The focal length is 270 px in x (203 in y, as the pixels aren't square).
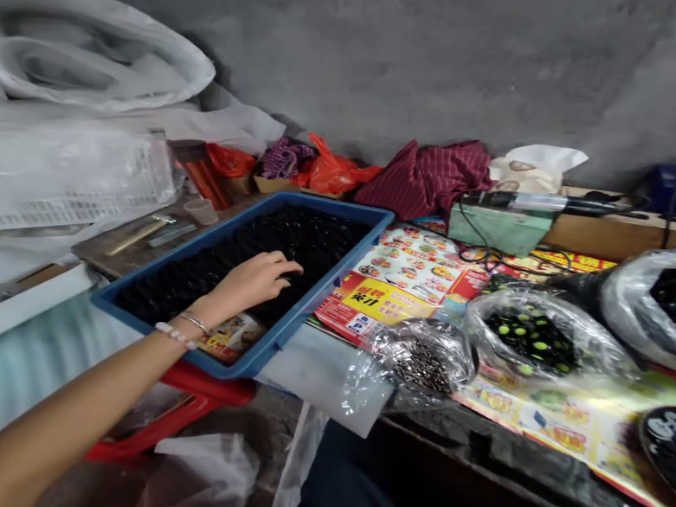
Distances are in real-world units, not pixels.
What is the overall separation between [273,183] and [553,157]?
616 millimetres

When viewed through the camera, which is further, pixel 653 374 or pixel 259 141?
pixel 259 141

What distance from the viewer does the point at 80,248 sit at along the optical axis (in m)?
0.667

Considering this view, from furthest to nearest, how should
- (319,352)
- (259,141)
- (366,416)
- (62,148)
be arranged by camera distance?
(259,141), (62,148), (319,352), (366,416)

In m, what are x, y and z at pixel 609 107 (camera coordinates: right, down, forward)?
(0.435, -0.311, 0.405)

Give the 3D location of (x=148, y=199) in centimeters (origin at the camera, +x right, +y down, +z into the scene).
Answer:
(-57.0, -21.7, 82.9)

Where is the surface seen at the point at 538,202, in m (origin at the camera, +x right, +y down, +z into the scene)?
(0.330, -0.113, 0.432)

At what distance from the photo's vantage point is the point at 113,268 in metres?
0.580

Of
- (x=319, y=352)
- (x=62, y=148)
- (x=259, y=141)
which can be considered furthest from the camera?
(x=259, y=141)

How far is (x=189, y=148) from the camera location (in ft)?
1.897

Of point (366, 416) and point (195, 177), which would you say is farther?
point (195, 177)

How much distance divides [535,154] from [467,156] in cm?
13.4

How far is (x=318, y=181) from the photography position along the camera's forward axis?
2.022 ft

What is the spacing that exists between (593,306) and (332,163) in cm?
59.2

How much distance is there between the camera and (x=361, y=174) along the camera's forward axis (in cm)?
61.4

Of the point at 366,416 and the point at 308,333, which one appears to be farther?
the point at 308,333

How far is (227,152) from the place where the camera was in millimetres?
670

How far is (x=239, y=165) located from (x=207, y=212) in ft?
0.624

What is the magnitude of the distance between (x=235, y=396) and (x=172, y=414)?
159 millimetres

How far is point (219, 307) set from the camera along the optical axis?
1.048 ft

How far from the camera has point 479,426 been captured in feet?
0.943

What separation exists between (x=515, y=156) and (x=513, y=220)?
187mm

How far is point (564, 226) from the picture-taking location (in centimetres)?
46.4
